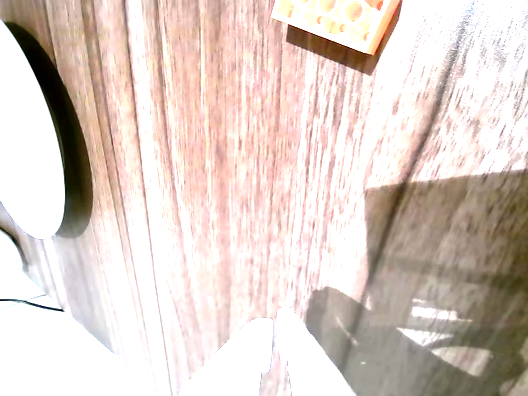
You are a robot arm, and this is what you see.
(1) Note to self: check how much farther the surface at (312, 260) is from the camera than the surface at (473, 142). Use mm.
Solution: Looks like 49 mm.
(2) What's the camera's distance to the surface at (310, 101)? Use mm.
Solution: Somewhere near 113 mm.
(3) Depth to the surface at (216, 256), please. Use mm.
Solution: Close to 177 mm.
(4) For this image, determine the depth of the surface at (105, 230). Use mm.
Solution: Roughly 256 mm from the viewpoint.
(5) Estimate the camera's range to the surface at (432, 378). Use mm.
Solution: Close to 119 mm.
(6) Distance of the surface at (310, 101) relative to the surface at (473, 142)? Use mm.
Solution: ~56 mm
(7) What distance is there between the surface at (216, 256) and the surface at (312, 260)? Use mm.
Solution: Estimated: 64 mm.
